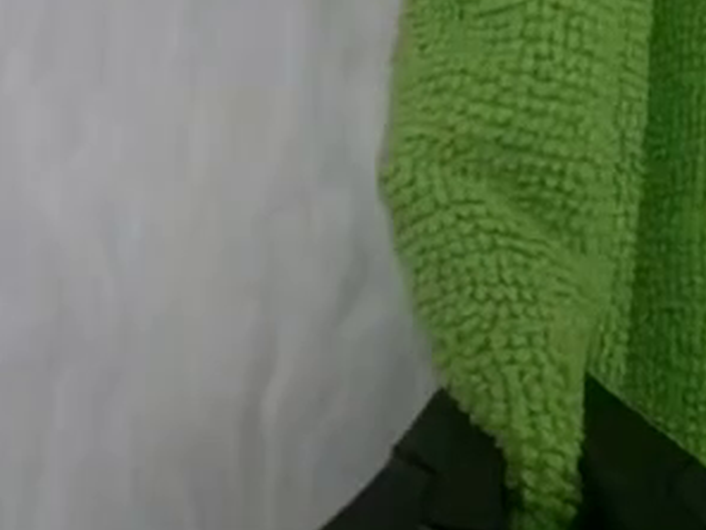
How far from the camera would you say the spot at [363, 409] is?
A) 7.6 cm
B) 11.7 cm
C) 4.9 cm
-> B) 11.7 cm
Tell me how far into the scene the spot at [113, 220] sits, measured from the camera.
A) 3.7 cm
B) 23.6 cm
C) 6.8 cm
D) 12.7 cm
-> D) 12.7 cm
How far is the spot at [79, 438] from where the picture was taken?
A) 25.4 cm
B) 12.4 cm
C) 107.1 cm
D) 52.2 cm
-> B) 12.4 cm
Which one is farther, camera-wise: the spot at [621, 409] or the spot at [330, 91]?
A) the spot at [330, 91]
B) the spot at [621, 409]
-> A) the spot at [330, 91]
Do you think the spot at [366, 342] or the spot at [502, 387] is closer to the camera?
A) the spot at [502, 387]
B) the spot at [366, 342]
-> A) the spot at [502, 387]
